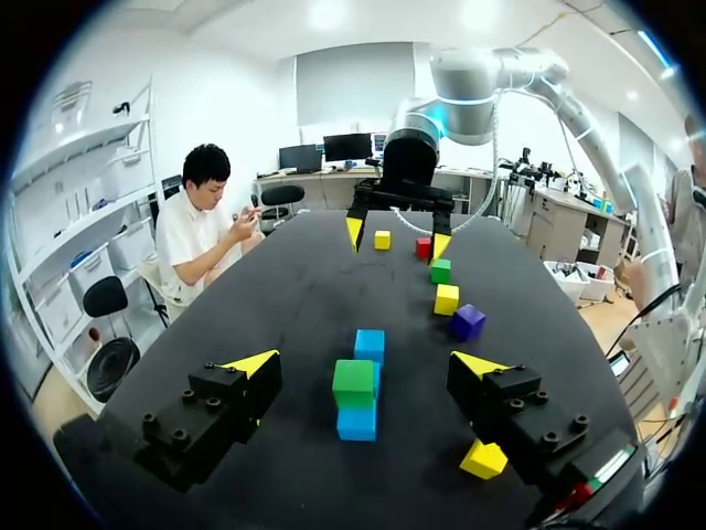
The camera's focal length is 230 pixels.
The camera's distance to the surface at (335, 197) comes out to 2844 mm.
The camera's distance to the surface at (466, 106) comes out to 266 mm.
The camera's distance to the blue cube located at (356, 422) comes out to 154 mm.
The camera's distance to the green cube located at (354, 382) comes out to 161 mm.
The camera's distance to the surface at (395, 400) comes out to 201 mm.
The camera's distance to the surface at (268, 142) comes out to 2673 mm.
Weighing the surface at (532, 157) against the surface at (296, 282) for camera distance, the nearer is the surface at (296, 282).
